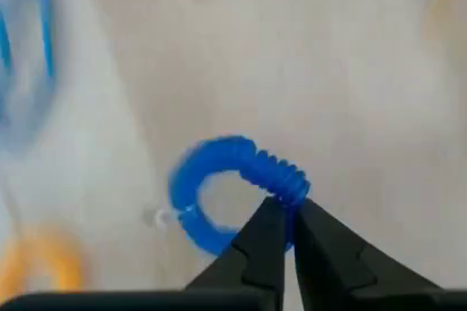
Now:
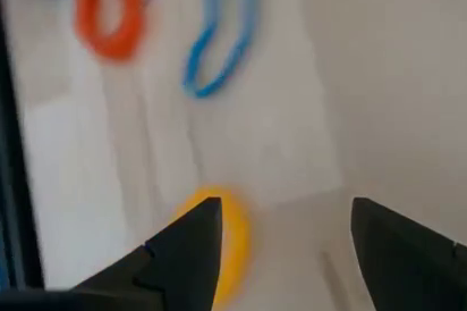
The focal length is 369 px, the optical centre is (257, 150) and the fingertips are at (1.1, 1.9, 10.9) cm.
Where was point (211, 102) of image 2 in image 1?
[19, 140]
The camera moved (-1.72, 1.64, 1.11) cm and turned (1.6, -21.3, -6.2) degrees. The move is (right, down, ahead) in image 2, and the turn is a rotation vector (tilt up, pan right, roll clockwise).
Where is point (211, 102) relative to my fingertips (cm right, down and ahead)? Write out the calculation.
Match in image 1: (19, 140)
Lens distortion: small
Without the rotation = (19, 140) rotated by (-1.6, 21.3, 6.2) degrees = (183, 136)
Shift in y = 136 - 102 = 34 px
Pixels from centre = 136 - 150 = -14 px
Depth = (focal length × move down - pixels from centre × move ahead) / shift = (369 × 1.64 - (-14) × 1.11) / 34 = (605.16 - (-15.54)) / 34 = 620.7 / 34 = 18.3 cm
Right of the camera = (x - centre x) × depth / focal length = (211 - 257) × 18.3 / 369 = -2.3 cm
Down from the camera = (y - centre y) × depth / focal length = (102 - 150) × 18.3 / 369 = -2.4 cm
From the fingertips = (right, down, depth) - fingertips = (-2.3, -2.4, 18.3) - (1.1, 1.9, 10.9) = (-3.4, -4.3, 7.4) cm
Would the fingertips close on that exact spot? no
